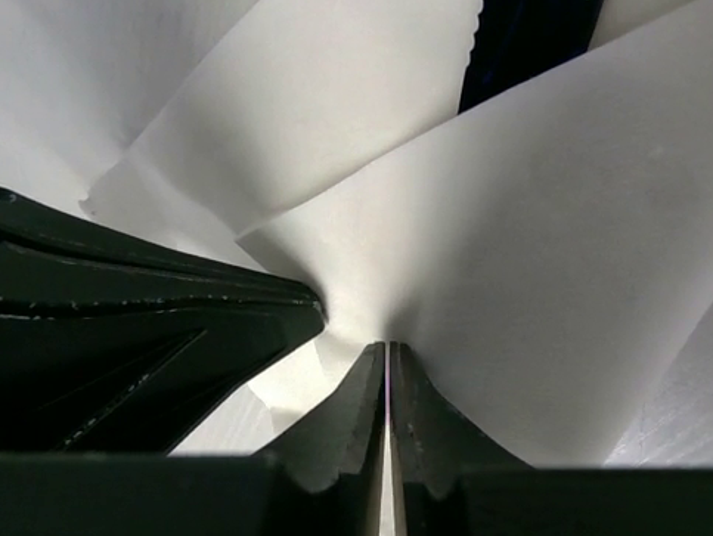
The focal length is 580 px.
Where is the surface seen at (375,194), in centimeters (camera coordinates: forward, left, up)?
(13.3, -0.4, 1.7)

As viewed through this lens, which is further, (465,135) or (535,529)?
(465,135)

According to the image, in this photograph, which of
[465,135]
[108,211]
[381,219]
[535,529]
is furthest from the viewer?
[108,211]

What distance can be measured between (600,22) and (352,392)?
7.6 centimetres

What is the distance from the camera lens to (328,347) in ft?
0.568

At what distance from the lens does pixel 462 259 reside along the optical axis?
0.419 ft

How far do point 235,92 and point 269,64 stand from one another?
15 millimetres

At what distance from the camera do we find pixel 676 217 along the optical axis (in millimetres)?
98

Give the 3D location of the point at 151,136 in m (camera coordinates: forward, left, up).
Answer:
(0.171, 0.060, 0.038)

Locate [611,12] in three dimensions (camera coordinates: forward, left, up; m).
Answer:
(0.089, -0.040, 0.040)

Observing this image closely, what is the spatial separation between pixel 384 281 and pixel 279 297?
27 millimetres

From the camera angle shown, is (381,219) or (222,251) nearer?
(381,219)

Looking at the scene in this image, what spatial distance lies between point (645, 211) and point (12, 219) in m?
0.113

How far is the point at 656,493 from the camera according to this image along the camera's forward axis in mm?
31

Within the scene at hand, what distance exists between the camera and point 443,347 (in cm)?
14.4

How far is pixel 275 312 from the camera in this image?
5.82 inches

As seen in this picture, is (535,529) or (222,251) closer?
(535,529)

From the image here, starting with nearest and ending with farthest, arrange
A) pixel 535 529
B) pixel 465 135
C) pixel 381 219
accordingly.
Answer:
pixel 535 529, pixel 465 135, pixel 381 219

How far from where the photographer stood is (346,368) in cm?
17.4

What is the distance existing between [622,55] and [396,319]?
82mm

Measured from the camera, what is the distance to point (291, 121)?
13.8 centimetres

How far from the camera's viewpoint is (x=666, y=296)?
10.6 cm
